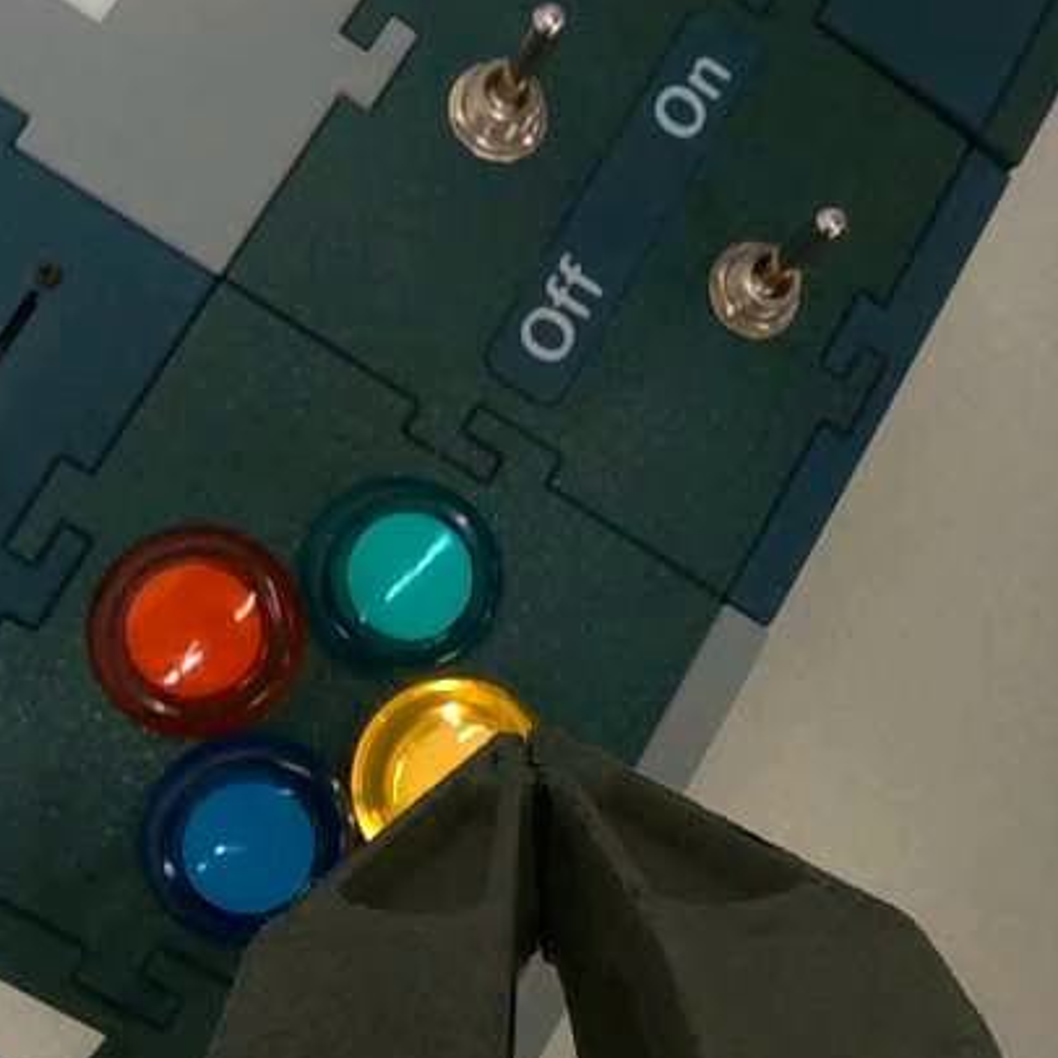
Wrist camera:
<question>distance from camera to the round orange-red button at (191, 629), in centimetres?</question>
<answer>16.9 centimetres</answer>
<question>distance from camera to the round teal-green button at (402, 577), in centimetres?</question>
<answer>17.5 centimetres</answer>
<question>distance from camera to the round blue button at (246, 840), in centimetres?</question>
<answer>16.9 centimetres</answer>
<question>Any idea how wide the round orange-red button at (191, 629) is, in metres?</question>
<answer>0.032 metres</answer>
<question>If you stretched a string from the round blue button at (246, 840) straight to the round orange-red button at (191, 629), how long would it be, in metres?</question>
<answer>0.033 metres</answer>
